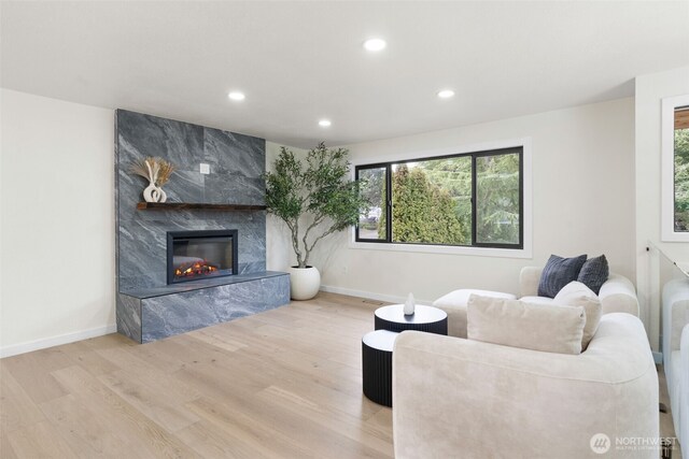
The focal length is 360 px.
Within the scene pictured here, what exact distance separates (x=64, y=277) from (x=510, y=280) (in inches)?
187

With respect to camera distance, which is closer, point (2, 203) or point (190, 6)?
point (190, 6)

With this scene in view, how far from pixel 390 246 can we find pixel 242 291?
215cm

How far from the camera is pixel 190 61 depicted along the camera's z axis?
270cm

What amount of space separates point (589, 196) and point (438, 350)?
3225 mm

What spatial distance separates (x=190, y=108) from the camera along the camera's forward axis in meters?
3.84

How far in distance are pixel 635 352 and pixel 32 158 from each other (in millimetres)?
4612

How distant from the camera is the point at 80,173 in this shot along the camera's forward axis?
3697 mm

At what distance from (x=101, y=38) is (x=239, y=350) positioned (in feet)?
8.61

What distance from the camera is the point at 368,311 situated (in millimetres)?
4777

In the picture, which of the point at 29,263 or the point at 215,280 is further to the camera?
the point at 215,280

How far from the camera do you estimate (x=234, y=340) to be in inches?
143

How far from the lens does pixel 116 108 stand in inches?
151

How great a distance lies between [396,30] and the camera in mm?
2248

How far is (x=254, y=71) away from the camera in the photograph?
287 centimetres

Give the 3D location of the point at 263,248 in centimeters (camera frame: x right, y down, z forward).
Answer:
(-122, 29, 545)

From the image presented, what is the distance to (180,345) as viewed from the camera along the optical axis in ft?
11.4

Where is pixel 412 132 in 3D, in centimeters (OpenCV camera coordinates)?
(92, -131, 490)

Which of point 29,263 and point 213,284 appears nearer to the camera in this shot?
point 29,263

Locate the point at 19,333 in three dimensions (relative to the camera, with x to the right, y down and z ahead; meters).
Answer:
(-2.97, 0.96, 3.33)

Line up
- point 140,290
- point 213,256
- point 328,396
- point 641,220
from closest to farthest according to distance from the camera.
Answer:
point 328,396
point 641,220
point 140,290
point 213,256

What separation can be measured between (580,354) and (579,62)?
2.33 m

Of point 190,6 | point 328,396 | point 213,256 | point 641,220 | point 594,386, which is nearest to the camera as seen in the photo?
point 594,386
